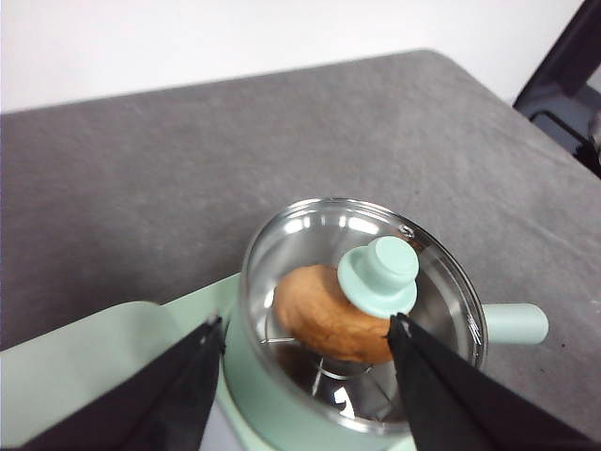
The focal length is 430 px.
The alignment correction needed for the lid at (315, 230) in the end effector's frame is 0.5 cm right and 3.9 cm down.
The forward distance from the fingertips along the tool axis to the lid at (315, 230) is 17.9 cm.
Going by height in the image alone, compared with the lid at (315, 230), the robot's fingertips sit lower.
